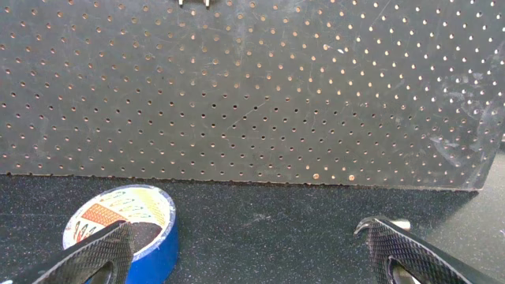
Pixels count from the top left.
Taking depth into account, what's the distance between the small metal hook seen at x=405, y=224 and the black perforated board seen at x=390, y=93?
16.0 cm.
